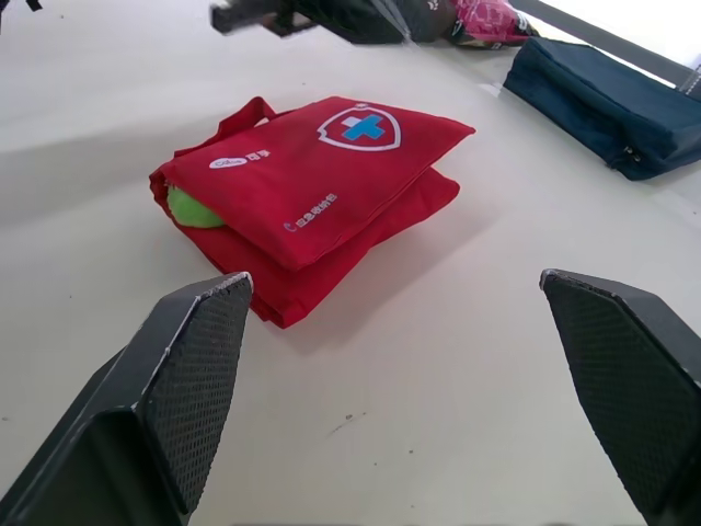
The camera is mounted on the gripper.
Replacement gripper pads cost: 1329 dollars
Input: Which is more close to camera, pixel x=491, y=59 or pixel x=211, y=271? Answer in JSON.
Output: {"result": "pixel x=211, y=271"}
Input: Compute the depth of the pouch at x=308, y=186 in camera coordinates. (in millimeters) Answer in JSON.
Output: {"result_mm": 279}
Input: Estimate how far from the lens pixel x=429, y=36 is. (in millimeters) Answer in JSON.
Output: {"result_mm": 579}
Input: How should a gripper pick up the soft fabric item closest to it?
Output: Grip the folded layers together, gently but firmly
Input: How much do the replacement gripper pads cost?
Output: The replacement gripper pads cost 1329 dollars.
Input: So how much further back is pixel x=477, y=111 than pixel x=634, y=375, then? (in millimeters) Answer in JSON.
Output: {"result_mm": 424}
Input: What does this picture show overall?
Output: An open black gripper reaches over a white surface with a folded red fabric pouch on it, while a dark blue pouch and other items lie further back.
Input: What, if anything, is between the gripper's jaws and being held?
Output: Nothing; the jaws are open
